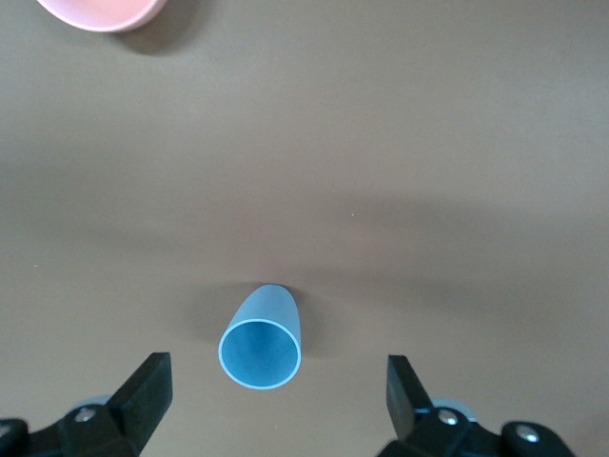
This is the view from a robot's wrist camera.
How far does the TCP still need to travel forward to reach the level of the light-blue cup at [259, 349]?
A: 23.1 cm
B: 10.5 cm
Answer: A
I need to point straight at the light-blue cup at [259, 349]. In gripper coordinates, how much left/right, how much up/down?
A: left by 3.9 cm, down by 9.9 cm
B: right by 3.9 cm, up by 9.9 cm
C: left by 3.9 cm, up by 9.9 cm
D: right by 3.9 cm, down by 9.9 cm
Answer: A
